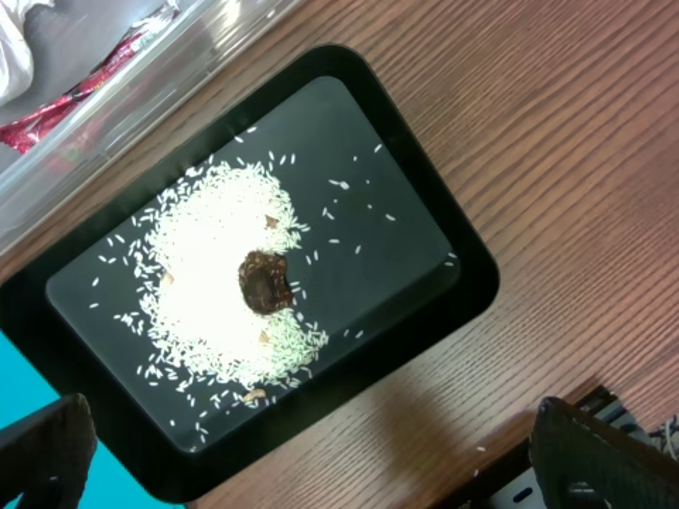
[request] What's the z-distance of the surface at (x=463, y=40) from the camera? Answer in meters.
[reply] Looks like 0.298 meters.
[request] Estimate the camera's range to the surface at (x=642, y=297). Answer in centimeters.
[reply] About 34.4 centimeters from the camera.
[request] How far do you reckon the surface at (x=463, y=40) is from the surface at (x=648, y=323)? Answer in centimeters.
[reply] Approximately 24.4 centimeters.
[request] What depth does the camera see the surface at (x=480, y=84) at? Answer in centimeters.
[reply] Depth: 30.4 centimeters.
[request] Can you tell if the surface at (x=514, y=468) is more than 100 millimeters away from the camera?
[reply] Yes
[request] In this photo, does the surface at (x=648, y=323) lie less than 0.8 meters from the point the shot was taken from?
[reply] Yes
